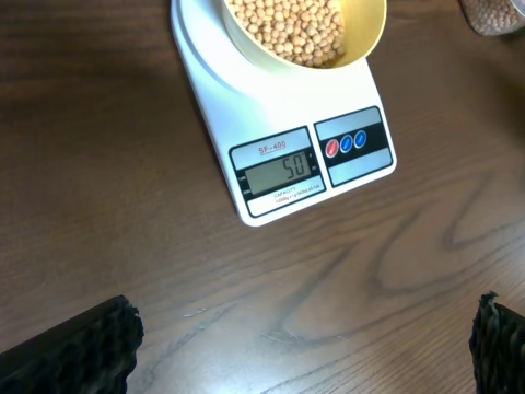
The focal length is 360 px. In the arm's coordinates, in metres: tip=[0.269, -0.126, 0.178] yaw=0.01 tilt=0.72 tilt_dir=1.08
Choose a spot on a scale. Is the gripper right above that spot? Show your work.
Scale: at (286, 122)
Spot straight below the gripper: (210, 279)
Offset right in the picture ~ 0.048 m
Offset up in the picture ~ 0.122 m
Picture right, in the arm's axes = (cos(yaw), sin(yaw)) = (cos(0.01), sin(0.01)) = (1.000, 0.010)
Picture up, in the arm's axes = (-sin(yaw), cos(yaw)) = (-0.010, 1.000)
Move = offset right * picture right + offset up * picture up = 0.048 * (1.000, 0.010) + 0.122 * (-0.010, 1.000) = (0.047, 0.122) m
New position = tip + move = (0.269, -0.126) + (0.047, 0.122) = (0.316, -0.004) m
Distance to move = sqrt(0.047**2 + 0.122**2) = 0.131 m
Lined up (within 0.02 m)? 0.131 >= 0.02, so no
